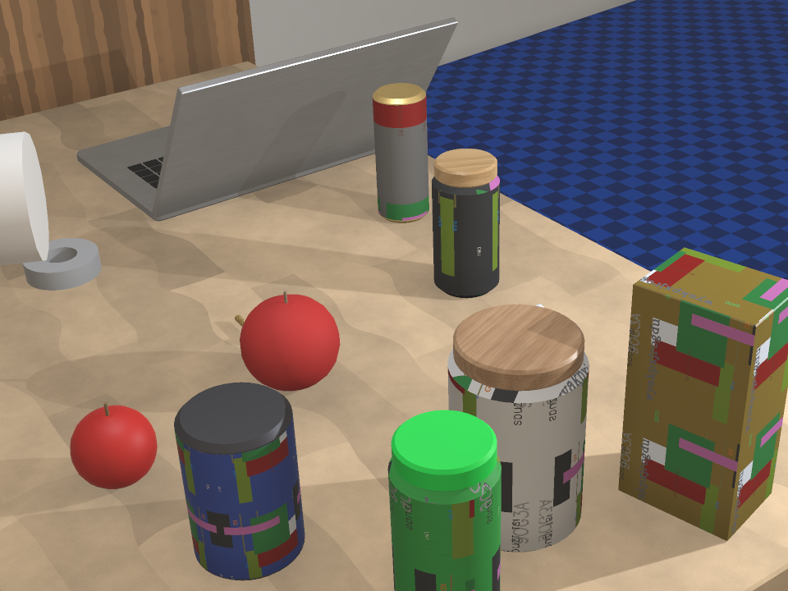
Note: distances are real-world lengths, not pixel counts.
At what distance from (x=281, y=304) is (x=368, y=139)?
17.76 inches

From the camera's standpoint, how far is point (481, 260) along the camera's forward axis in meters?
1.041

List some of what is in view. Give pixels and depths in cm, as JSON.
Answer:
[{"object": "can", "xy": [240, 479], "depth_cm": 71.4}, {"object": "jar", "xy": [445, 504], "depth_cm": 62.9}]

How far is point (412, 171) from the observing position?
1.171 m

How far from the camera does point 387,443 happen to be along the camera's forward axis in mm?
880

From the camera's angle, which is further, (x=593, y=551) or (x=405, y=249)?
(x=405, y=249)

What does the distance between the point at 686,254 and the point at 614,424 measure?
17.5cm

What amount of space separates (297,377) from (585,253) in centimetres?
35.4

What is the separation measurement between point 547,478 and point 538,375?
77mm

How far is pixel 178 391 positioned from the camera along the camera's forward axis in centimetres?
95.1

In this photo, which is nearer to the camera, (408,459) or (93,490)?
(408,459)

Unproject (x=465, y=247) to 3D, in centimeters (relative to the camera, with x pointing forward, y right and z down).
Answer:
(103.1, 6.2, -4.2)

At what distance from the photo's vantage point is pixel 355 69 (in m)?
1.186

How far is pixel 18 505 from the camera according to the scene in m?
0.834

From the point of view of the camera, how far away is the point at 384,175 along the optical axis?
3.863 feet

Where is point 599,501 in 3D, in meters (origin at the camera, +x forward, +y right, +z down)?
(0.814, 0.143, 0.143)

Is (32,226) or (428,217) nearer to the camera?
(32,226)

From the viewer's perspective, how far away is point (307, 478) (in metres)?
0.848
